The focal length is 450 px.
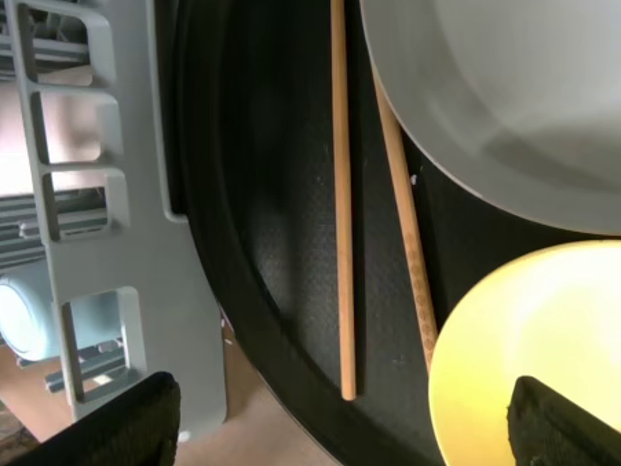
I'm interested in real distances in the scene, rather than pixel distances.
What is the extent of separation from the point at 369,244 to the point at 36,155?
0.172 meters

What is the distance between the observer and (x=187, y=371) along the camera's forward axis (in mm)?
312

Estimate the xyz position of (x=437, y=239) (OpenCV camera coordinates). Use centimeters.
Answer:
(5.7, 0.3, 19.7)

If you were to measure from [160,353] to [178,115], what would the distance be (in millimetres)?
151

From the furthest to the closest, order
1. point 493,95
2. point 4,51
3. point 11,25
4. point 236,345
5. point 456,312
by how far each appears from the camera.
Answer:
1. point 236,345
2. point 4,51
3. point 11,25
4. point 493,95
5. point 456,312

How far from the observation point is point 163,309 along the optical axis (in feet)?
0.958

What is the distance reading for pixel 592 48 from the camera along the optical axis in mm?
145

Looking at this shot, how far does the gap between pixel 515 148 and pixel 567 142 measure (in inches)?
0.72

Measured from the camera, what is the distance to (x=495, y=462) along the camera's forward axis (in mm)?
160

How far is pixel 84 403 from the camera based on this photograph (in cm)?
26.6

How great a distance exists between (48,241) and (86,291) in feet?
0.111

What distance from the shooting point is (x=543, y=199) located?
152mm

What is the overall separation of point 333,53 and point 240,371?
224 mm

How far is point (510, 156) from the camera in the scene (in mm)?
166

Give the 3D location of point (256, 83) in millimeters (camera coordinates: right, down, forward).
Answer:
(-30, -85, 256)

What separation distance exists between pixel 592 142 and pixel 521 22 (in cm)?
5.1

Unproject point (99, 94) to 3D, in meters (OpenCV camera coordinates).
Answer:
(-0.112, -0.074, 0.245)

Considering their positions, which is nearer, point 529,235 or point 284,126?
point 529,235

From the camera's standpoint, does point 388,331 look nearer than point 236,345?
Yes

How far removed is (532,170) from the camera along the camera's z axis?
0.161m

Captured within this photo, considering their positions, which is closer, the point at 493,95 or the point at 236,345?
the point at 493,95

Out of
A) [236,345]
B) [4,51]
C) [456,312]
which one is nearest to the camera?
[456,312]

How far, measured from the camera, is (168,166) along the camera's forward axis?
278 mm
